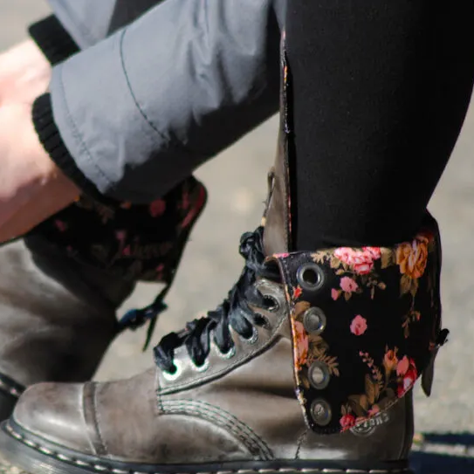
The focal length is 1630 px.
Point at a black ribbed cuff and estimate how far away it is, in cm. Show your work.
Position in the image: (59, 147)
Endpoints: (34, 100), (98, 200)
Span in the image = √((98 − 34)² + (200 − 100)²) = 119 px
Real span ≈ 7.8 cm
Depth = focal length × real span ÷ span in the image = 1630 × 7.8 ÷ 119 = 106.8 cm
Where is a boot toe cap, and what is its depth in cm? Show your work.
Position in the image: (55, 415)
Endpoints: (23, 394), (92, 444)
Span in the image = √((92 − 23)² + (444 − 394)²) = 85 px
Real span ≈ 5.7 cm
Depth = focal length × real span ÷ span in the image = 1630 × 5.7 ÷ 85 = 109.3 cm
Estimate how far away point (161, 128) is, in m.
1.04
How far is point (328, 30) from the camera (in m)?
0.94
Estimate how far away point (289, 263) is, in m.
0.97
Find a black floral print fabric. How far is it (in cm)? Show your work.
Position in the image: (361, 326)
Endpoints: (319, 432), (429, 216)
Span in the image = √((429 − 319)² + (432 − 216)²) = 242 px
Real span ≈ 14.5 cm
Depth = focal length × real span ÷ span in the image = 1630 × 14.5 ÷ 242 = 97.7 cm
